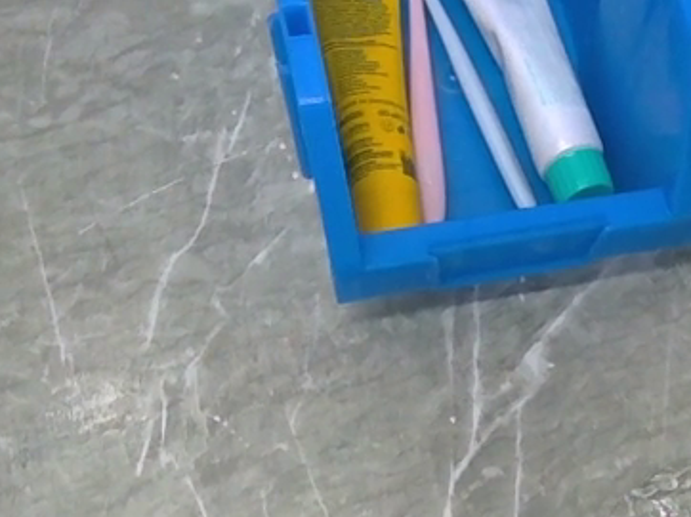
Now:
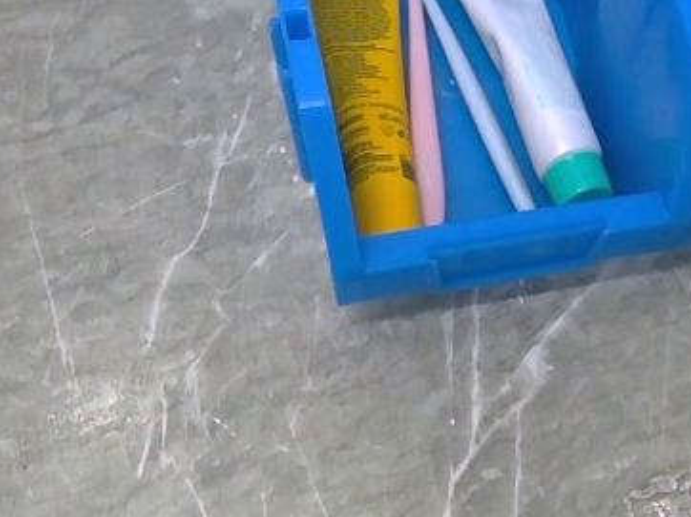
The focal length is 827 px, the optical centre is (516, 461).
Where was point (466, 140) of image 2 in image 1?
[467, 136]
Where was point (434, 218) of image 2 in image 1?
[434, 215]
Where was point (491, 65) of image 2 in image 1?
[492, 61]
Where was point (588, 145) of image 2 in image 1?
[590, 142]
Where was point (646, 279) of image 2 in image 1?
[647, 277]
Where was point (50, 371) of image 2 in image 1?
[49, 368]
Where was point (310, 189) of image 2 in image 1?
[310, 186]
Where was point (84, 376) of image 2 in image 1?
[83, 374]
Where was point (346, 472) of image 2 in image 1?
[346, 470]
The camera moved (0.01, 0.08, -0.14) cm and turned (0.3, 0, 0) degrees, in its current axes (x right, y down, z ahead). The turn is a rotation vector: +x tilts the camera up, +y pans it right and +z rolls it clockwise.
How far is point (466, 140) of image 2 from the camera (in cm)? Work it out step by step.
Match in image 1: (467, 136)
Lens distortion: small
With the camera's turn undone = (467, 136) rotated by (-0.3, 0, 0) degrees = (467, 141)
Disparity in x = 467 - 466 = 1 px, too small to triangulate
Estimated depth ≈ 39.3 cm
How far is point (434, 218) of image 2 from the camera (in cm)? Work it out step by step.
Match in image 1: (434, 215)
Lens distortion: small
With the camera's turn undone = (434, 215) rotated by (-0.3, 0, 0) degrees = (434, 220)
Disparity in y = 220 - 218 = 2 px, too small to triangulate
Estimated depth ≈ 37.5 cm
